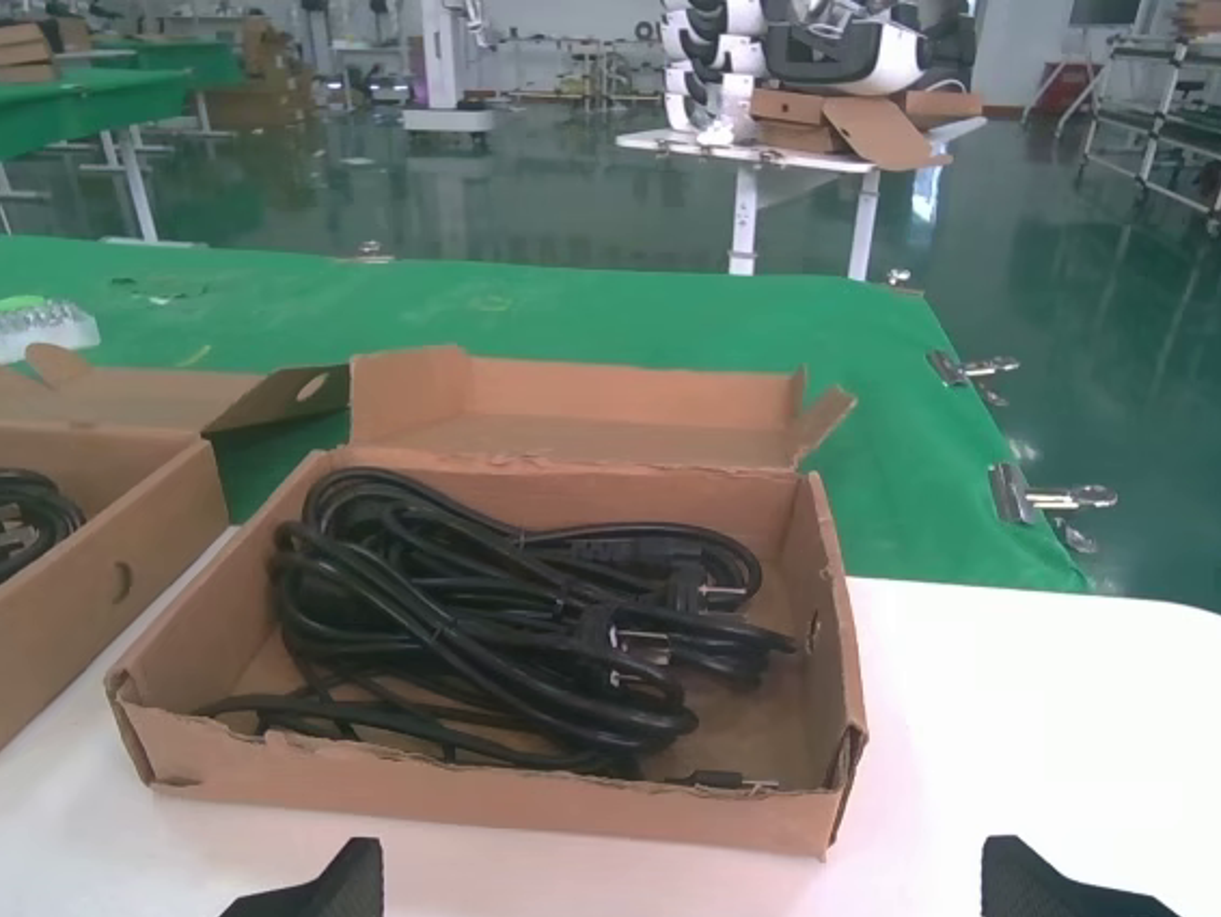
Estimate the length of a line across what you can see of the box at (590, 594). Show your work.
Real size: about 24.1 cm
Edge pixels: (212, 561), (850, 618)
Size in pixels = sqrt((850 - 212)^2 + (618 - 561)^2) = 641 px
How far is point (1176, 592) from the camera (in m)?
1.56
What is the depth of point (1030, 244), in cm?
357.6
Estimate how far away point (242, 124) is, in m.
5.25
